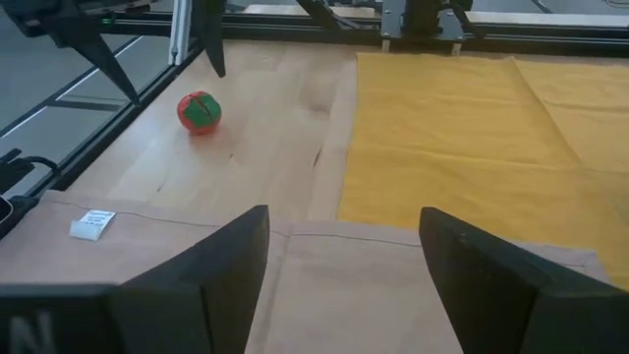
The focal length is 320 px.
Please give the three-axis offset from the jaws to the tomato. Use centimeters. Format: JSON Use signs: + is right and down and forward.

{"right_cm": -13.0, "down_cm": -0.1, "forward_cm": 23.5}

